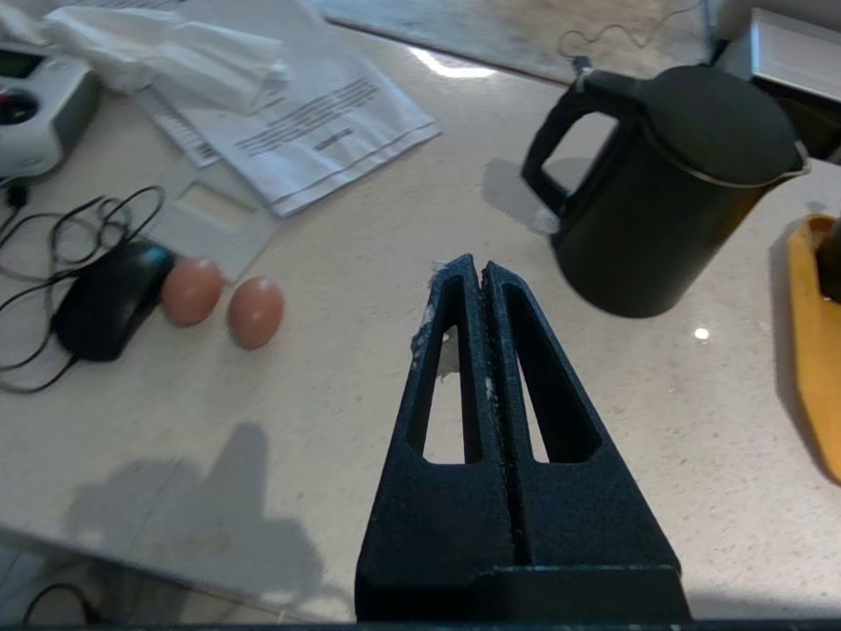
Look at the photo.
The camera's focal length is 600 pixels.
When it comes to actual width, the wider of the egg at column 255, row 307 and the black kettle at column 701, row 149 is the black kettle.
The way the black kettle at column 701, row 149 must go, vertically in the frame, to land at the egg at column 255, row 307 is down.
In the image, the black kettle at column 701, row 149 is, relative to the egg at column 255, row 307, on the right.
